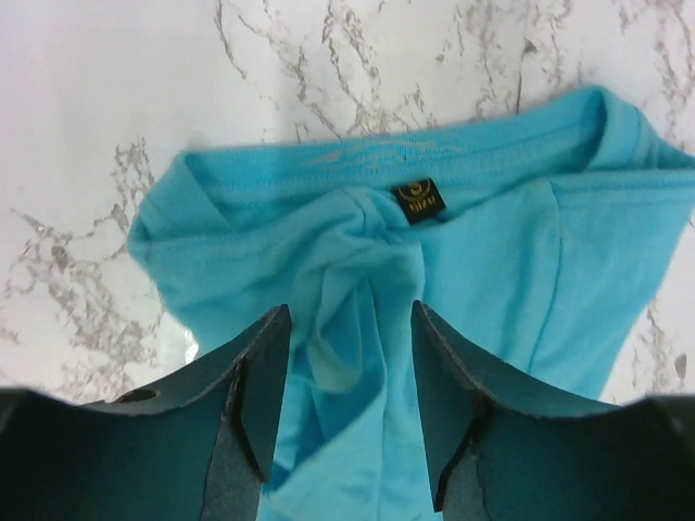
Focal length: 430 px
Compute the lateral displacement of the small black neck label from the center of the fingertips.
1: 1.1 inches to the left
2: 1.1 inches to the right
2
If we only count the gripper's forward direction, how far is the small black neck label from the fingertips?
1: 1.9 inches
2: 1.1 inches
1
